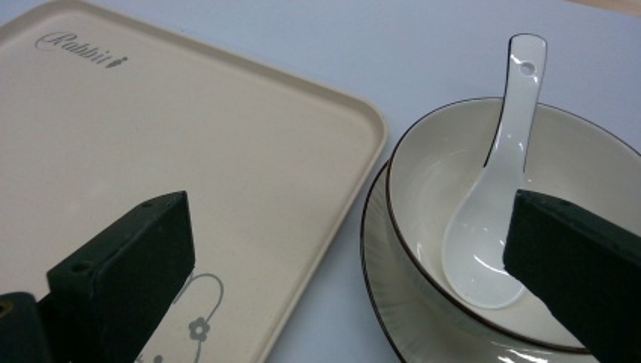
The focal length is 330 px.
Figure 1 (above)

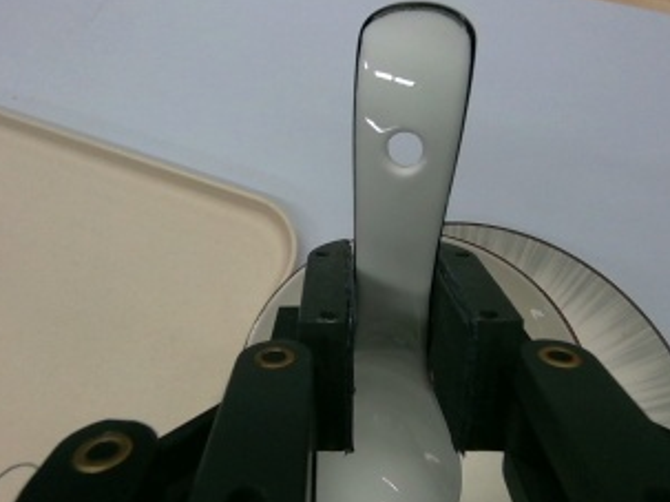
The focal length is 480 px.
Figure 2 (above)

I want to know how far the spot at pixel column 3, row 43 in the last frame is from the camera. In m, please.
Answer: I'd say 0.348 meters.
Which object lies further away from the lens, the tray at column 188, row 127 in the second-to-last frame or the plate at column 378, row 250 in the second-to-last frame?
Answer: The more distant is the tray.
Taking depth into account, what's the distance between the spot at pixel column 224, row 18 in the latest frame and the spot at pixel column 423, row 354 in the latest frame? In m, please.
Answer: Around 0.324 meters.
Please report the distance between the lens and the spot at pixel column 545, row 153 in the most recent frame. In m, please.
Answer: The spot at pixel column 545, row 153 in the most recent frame sits about 0.272 meters away.
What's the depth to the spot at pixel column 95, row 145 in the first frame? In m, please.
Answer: It's about 0.243 meters away.
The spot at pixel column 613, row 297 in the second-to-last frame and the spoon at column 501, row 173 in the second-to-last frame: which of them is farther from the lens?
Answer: That's the spoon at column 501, row 173 in the second-to-last frame.
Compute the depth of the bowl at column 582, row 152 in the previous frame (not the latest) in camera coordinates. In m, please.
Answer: About 0.156 meters from the camera.
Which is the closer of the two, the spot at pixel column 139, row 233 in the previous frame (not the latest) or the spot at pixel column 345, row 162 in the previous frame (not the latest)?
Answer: The spot at pixel column 139, row 233 in the previous frame (not the latest) is closer.
